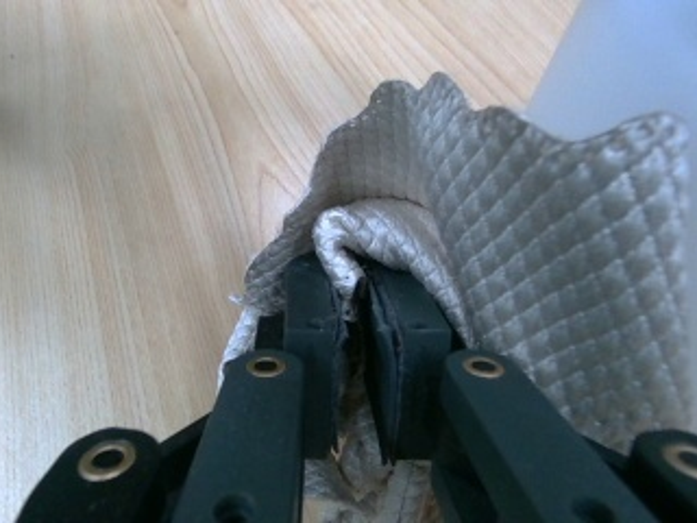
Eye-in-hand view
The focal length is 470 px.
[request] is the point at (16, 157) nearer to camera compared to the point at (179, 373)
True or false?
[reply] false
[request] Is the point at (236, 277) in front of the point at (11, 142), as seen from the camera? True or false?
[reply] true
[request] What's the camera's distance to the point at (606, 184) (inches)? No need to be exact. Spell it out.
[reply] three inches
